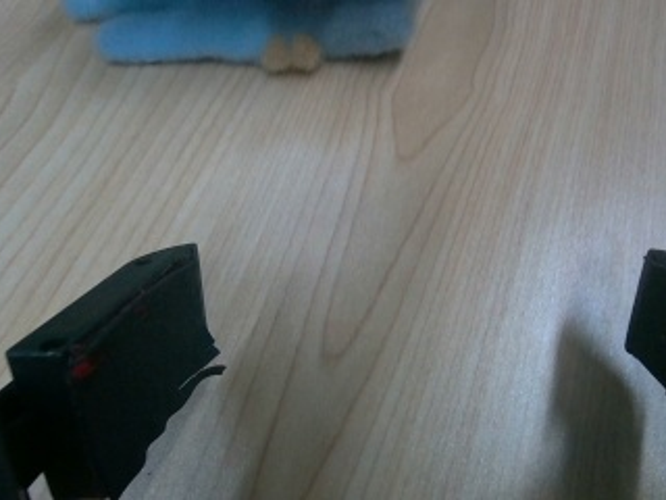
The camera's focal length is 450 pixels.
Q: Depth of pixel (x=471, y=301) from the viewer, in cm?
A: 11
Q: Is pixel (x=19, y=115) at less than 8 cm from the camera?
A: No.
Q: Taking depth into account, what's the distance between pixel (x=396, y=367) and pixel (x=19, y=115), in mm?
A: 141
